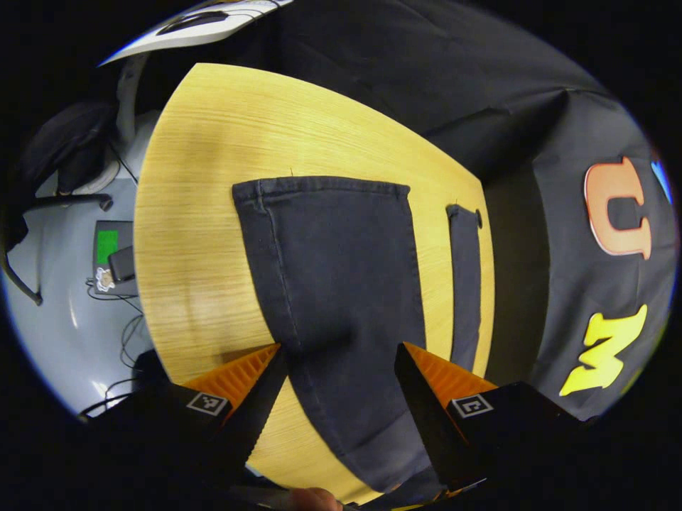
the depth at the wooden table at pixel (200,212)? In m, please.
about 0.105 metres
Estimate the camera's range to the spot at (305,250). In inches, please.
about 5.6 inches
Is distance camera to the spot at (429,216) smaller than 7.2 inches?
no
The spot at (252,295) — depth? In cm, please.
about 12.5 centimetres
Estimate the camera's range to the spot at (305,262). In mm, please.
about 141 millimetres
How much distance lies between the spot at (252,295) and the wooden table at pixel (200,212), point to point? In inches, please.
about 2.4 inches
